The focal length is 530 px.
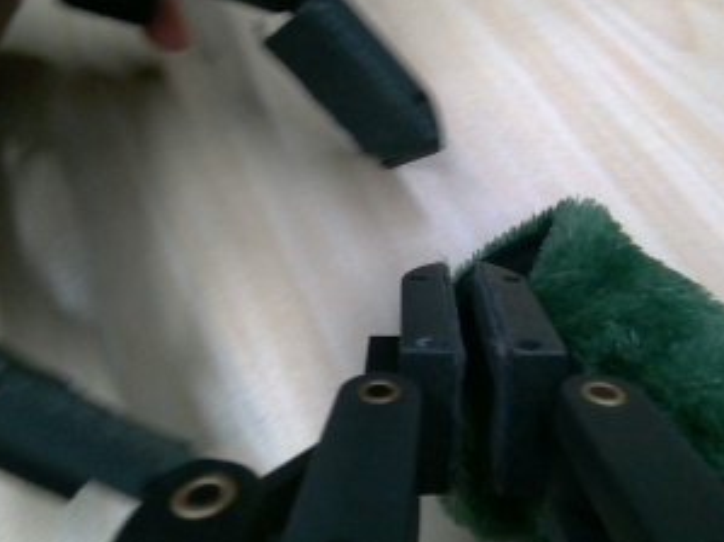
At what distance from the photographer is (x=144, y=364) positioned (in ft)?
0.392

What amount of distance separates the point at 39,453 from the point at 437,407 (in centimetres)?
5.6

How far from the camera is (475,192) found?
131 mm

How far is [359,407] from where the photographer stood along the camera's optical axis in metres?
0.063

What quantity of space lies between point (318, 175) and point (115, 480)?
8.4 centimetres

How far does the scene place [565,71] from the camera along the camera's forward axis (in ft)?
0.479

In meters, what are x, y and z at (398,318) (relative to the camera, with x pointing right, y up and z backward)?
(0.008, -0.011, -0.118)

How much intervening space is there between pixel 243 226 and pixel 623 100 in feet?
0.354

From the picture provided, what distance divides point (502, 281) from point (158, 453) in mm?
59

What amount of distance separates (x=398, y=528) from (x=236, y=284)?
0.089 m

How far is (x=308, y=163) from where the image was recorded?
5.48 inches

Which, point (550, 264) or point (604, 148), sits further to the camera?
point (604, 148)

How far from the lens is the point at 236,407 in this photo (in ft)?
0.371

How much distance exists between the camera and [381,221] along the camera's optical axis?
0.130 m

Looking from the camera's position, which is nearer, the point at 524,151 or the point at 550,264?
the point at 550,264

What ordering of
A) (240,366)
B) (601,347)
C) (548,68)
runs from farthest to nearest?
(548,68) → (240,366) → (601,347)

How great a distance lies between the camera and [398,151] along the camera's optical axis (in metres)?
0.126

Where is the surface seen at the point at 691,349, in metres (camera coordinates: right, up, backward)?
(0.045, -0.011, -0.068)

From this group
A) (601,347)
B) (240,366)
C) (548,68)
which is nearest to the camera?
(601,347)

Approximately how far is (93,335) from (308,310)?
4.9cm

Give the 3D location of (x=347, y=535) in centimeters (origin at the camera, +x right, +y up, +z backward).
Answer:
(-0.1, -2.3, -4.5)

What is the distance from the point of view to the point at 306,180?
0.137 meters
